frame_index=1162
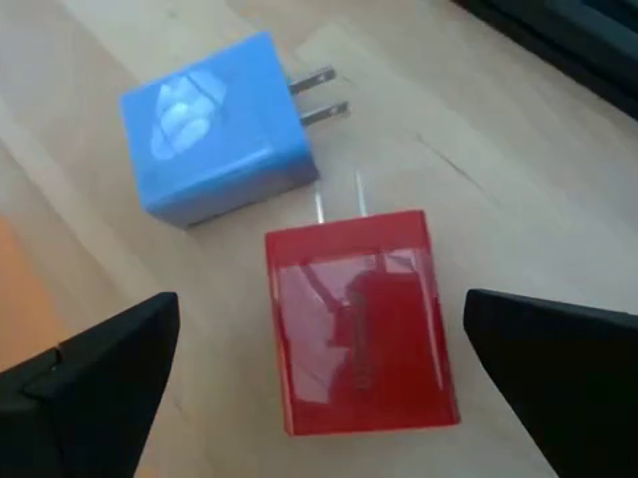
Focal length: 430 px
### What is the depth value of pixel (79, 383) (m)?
0.063m

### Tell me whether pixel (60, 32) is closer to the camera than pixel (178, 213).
no

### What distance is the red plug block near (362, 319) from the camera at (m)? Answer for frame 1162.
0.115m

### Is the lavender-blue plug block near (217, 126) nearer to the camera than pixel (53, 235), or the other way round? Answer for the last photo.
the lavender-blue plug block near (217, 126)

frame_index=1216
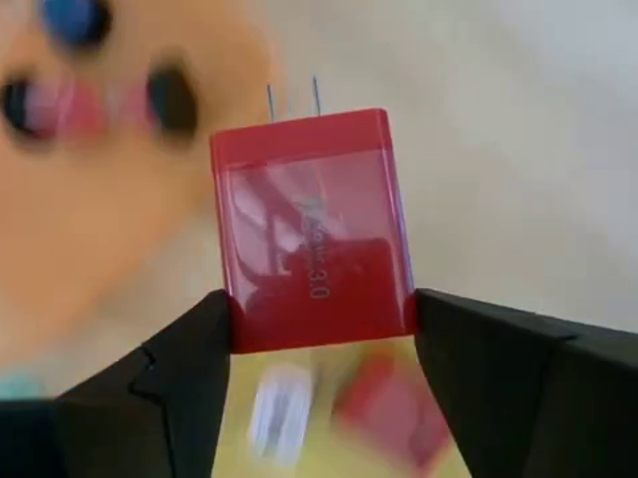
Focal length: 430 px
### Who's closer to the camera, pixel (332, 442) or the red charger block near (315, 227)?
the red charger block near (315, 227)

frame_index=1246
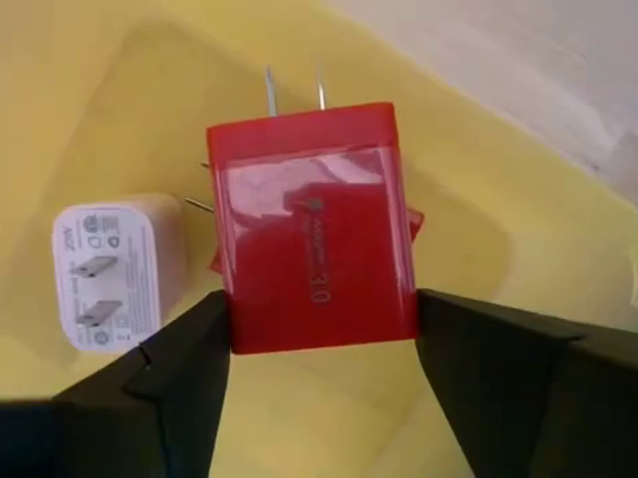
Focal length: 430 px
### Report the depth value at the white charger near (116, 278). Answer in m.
0.112m

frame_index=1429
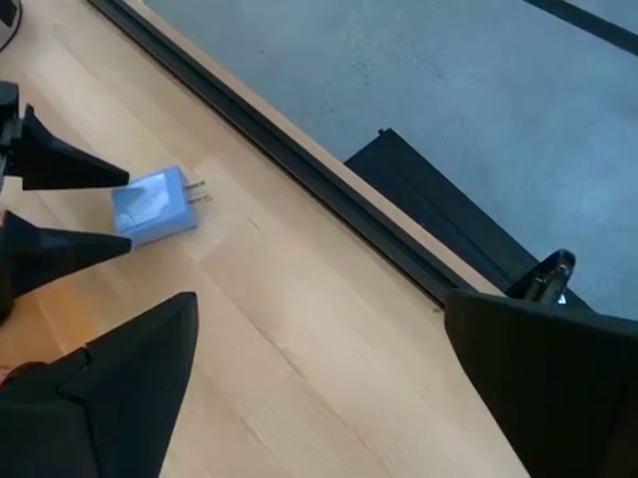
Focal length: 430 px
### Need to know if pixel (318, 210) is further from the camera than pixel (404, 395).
yes

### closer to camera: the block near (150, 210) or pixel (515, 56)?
the block near (150, 210)

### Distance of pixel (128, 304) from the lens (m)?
0.317m

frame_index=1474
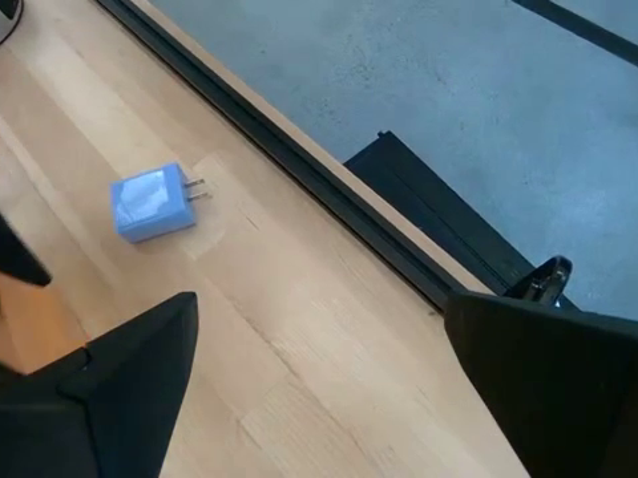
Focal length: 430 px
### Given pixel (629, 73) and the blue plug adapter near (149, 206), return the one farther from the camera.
pixel (629, 73)

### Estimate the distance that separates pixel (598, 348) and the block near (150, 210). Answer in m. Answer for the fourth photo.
0.300m

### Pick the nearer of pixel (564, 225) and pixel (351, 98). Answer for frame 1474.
pixel (564, 225)

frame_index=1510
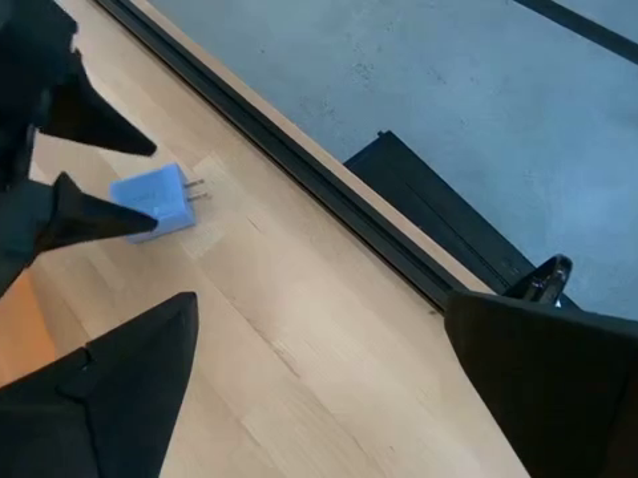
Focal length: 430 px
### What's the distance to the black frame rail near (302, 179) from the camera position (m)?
0.332m

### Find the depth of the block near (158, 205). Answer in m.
0.313m

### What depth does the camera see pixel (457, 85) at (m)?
1.383m

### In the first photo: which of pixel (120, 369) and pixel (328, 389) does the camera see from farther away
pixel (328, 389)

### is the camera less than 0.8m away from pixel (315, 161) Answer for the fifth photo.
yes

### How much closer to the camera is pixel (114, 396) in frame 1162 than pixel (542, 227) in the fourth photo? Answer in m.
1.121m

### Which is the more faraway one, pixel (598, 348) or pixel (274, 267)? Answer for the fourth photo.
pixel (274, 267)

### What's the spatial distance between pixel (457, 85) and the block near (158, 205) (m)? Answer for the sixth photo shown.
1.286m

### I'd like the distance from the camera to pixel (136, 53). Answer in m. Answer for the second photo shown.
0.261m

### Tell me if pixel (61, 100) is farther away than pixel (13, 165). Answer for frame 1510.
yes

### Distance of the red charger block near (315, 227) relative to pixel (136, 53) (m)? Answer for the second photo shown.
0.225m

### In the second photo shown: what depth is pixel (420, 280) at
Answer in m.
0.250m

